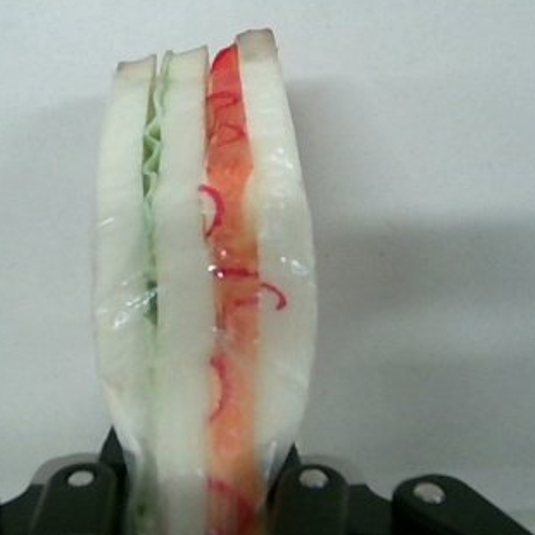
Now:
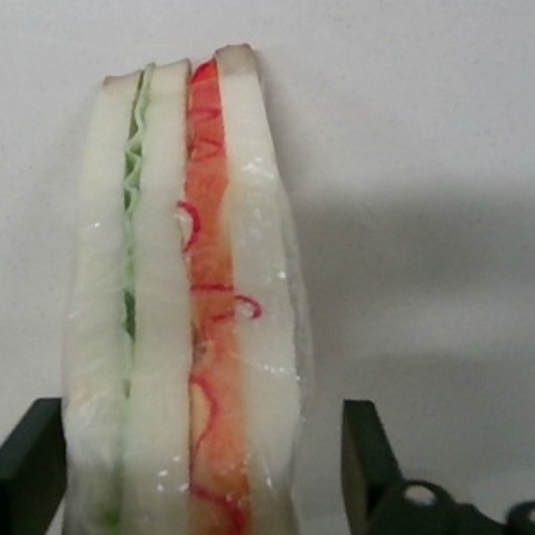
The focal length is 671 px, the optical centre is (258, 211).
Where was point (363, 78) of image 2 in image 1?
[391, 116]
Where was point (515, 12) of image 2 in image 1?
[517, 71]
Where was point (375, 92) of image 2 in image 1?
[400, 128]
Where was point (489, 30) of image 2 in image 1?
[495, 84]
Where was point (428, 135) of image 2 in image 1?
[442, 165]
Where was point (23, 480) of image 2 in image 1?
on the gripper
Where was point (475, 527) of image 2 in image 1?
on the gripper
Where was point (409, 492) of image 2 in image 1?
on the gripper
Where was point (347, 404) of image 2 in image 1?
on the gripper
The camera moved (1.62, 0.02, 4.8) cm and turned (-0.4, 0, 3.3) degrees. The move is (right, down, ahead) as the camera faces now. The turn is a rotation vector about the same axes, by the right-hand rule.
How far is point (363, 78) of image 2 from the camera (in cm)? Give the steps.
Same point in image 1: (391, 116)
Lens distortion: small
Without the rotation = (391, 116) rotated by (0.4, 0, -3.3) degrees = (385, 104)
Shift in y = 104 − 78 = 26 px
Pixels from centre = 104 − 211 = -107 px
Depth = (focal length × move down − pixels from centre × move ahead) ÷ shift = (671 × 0.02 − (-107) × 4.8) ÷ 26 = (13.42 − (-513.6)) ÷ 26 = 527.02 ÷ 26 = 20.3 cm
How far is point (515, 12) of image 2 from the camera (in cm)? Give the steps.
Same point in image 1: (517, 71)
Lens distortion: small
Without the rotation = (517, 71) rotated by (0.4, 0, -3.3) degrees = (509, 51)
Shift in y = 51 − 12 = 39 px
Pixels from centre = 51 − 211 = -160 px
Depth = (focal length × move down − pixels from centre × move ahead) ÷ shift = (671 × 0.02 − (-160) × 4.8) ÷ 39 = (13.42 − (-768)) ÷ 39 = 781.42 ÷ 39 = 20.0 cm
